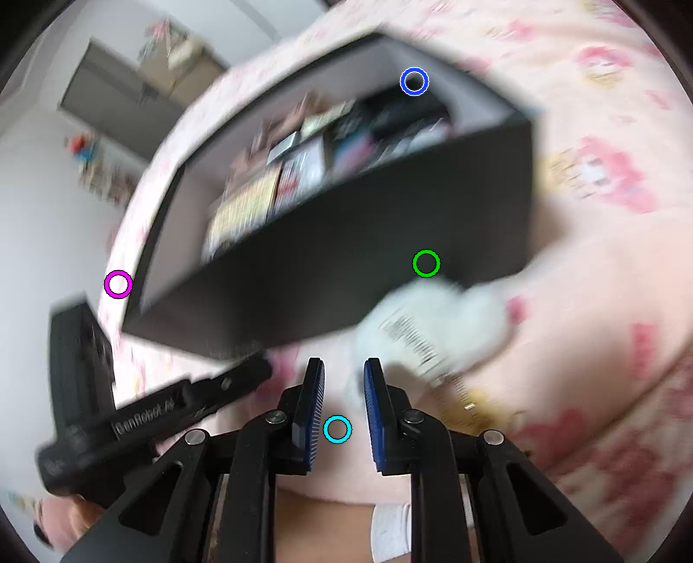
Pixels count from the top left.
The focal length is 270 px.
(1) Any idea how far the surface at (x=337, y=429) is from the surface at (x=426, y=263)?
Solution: 12.6 centimetres
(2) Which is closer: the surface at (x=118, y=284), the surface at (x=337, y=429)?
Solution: The surface at (x=337, y=429)
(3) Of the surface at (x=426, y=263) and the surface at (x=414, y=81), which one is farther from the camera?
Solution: The surface at (x=414, y=81)
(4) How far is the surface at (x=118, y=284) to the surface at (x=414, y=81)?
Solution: 81.3 centimetres
